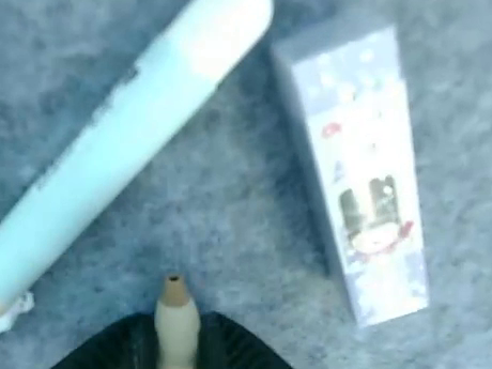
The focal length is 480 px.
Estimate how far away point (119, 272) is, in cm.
10.5
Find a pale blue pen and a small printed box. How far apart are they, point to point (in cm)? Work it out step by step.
Pale blue pen: pixel (92, 153), depth ≈ 8.1 cm
Small printed box: pixel (360, 175), depth ≈ 8.2 cm
Difference across the image ≈ 4.5 cm
Depth difference = 8.2 − 8.1 = 0.1 cm
Total distance = √(difference across the image² + depth difference²) = √(4.5² + 0.1²) = 4.5 cm
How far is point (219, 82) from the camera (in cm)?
7.8
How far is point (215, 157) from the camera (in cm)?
9.3
